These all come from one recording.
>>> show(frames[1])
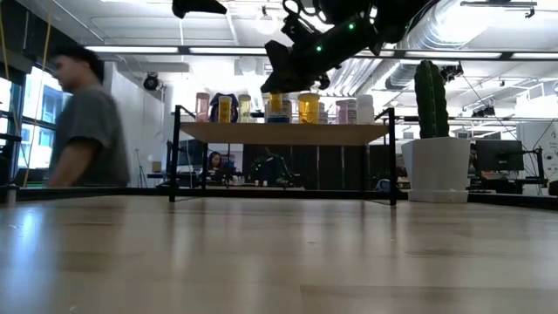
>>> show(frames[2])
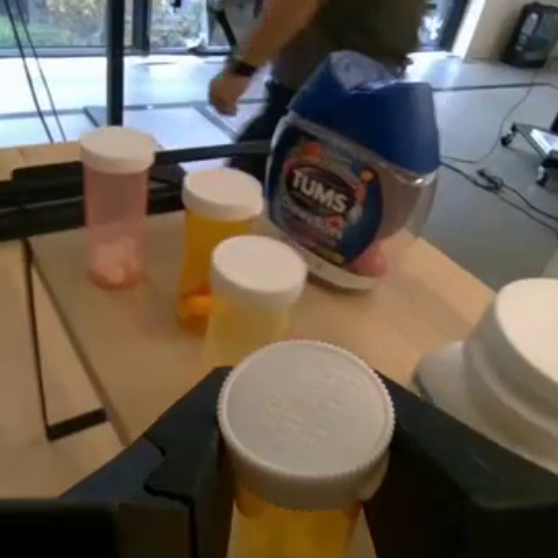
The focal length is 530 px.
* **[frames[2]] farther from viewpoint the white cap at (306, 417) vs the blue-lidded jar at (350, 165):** The blue-lidded jar
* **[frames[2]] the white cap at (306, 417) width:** 2.6 cm
